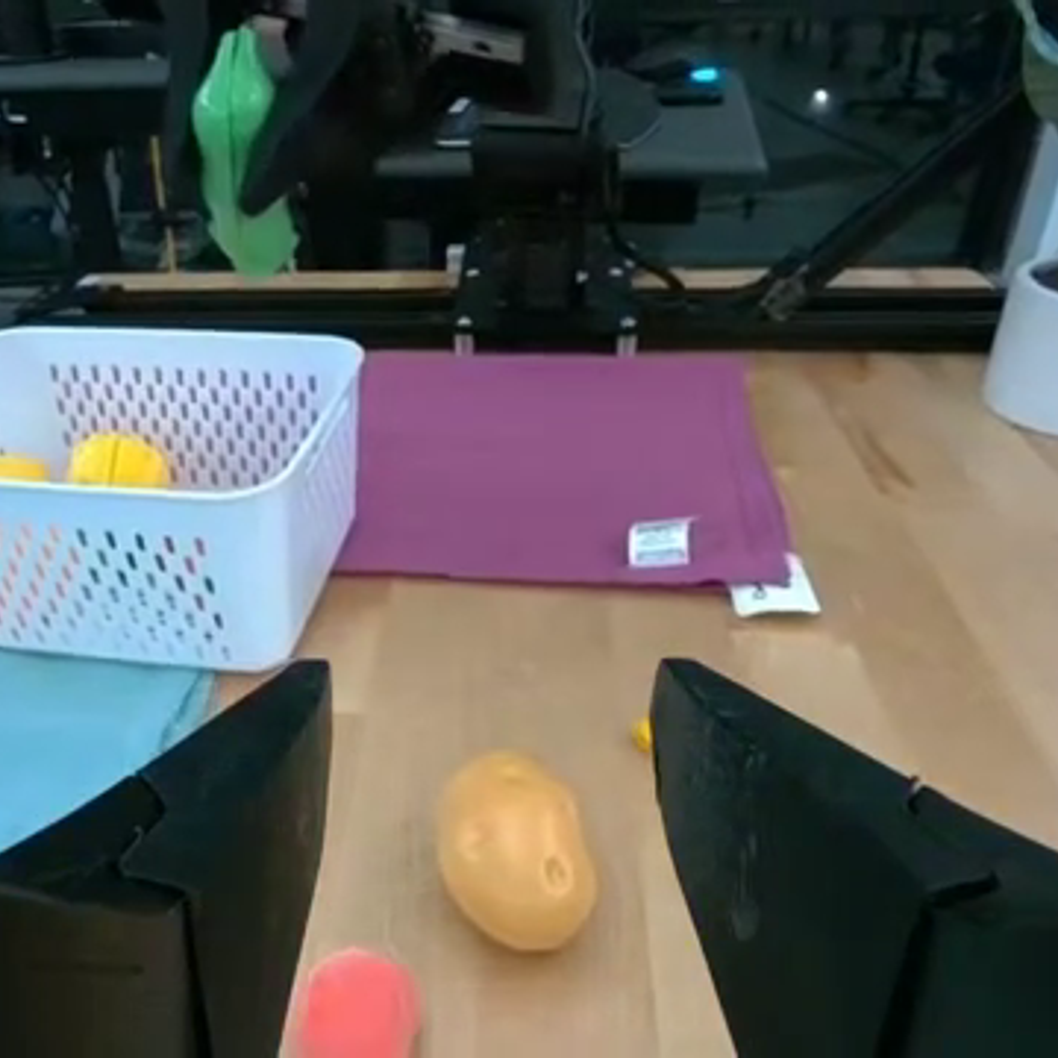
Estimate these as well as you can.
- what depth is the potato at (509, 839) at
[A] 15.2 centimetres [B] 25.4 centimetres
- [B] 25.4 centimetres
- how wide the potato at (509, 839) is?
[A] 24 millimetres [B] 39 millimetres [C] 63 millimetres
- [B] 39 millimetres
